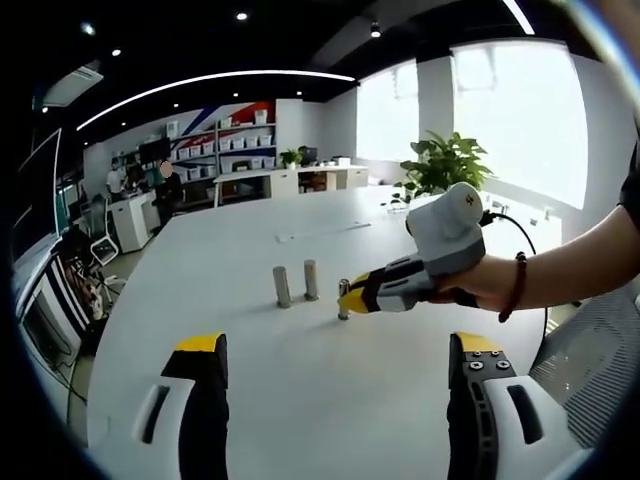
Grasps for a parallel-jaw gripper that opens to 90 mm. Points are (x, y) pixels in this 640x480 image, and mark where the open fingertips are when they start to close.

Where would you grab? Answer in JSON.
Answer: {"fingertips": [[298, 280], [323, 278]]}

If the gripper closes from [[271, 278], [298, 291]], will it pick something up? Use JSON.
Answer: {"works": true}

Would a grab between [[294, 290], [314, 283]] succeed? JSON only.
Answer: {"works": false, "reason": "misses"}

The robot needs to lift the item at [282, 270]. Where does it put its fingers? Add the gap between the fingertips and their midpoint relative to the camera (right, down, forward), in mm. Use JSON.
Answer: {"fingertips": [[268, 288], [294, 284]], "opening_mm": 40, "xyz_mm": [-77, 65, 308]}

